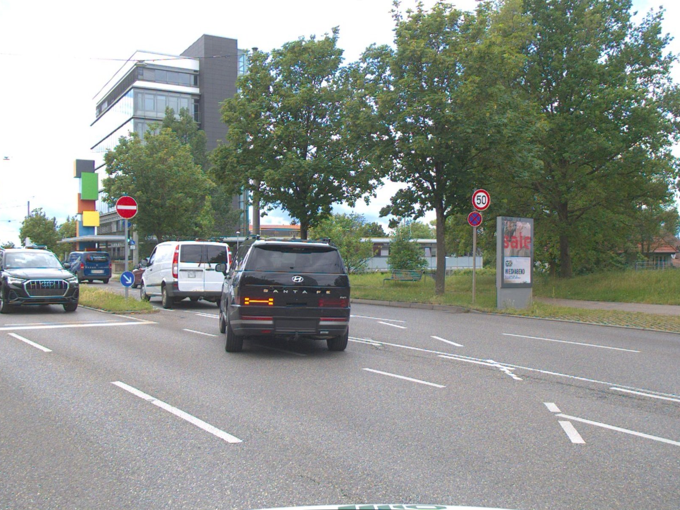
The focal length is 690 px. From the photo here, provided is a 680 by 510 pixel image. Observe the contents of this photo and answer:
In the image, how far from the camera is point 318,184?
27.5 m

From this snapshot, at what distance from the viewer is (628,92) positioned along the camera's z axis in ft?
80.0

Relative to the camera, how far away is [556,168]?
87.5 feet

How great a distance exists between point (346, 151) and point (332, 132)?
0.99 m

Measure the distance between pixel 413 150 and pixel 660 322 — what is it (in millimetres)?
8296

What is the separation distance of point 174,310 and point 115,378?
1149 cm

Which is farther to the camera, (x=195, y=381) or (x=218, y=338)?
(x=218, y=338)

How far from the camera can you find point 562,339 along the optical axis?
13.0m

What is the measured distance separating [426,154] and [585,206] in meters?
10.3

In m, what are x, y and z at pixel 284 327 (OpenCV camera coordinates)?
(-0.76, 0.94, 9.45)

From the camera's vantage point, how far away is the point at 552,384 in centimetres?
832

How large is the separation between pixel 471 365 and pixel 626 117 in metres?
20.3

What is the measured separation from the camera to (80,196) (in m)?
78.9

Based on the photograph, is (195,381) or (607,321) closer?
(195,381)

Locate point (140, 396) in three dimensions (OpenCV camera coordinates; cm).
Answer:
(-208, 142, 725)

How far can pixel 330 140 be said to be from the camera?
96.2ft

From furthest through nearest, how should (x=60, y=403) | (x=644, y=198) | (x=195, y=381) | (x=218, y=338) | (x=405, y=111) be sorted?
(x=644, y=198), (x=405, y=111), (x=218, y=338), (x=195, y=381), (x=60, y=403)

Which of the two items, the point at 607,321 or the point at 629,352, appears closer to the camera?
the point at 629,352

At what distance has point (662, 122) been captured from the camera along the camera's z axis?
2540cm

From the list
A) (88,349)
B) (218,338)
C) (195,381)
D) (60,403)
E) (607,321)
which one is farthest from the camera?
(607,321)

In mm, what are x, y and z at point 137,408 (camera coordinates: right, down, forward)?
(-1969, 1418, 6726)

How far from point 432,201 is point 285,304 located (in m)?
14.3

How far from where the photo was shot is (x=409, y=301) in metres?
21.9
